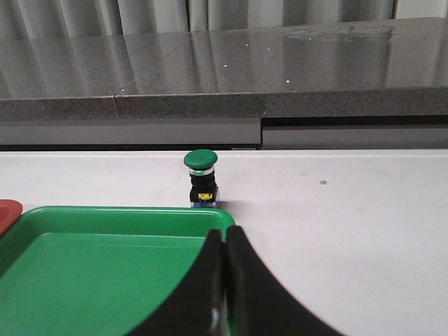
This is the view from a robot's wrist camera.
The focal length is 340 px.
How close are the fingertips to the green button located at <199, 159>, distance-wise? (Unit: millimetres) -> 271 mm, roughly.
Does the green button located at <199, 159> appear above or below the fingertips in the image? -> In the image, the green button located at <199, 159> is above the fingertips.
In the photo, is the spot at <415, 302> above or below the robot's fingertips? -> The spot at <415, 302> appears below the robot's fingertips in the photo.
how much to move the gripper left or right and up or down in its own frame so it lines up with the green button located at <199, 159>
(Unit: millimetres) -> You'd move 29 mm left and 63 mm down.
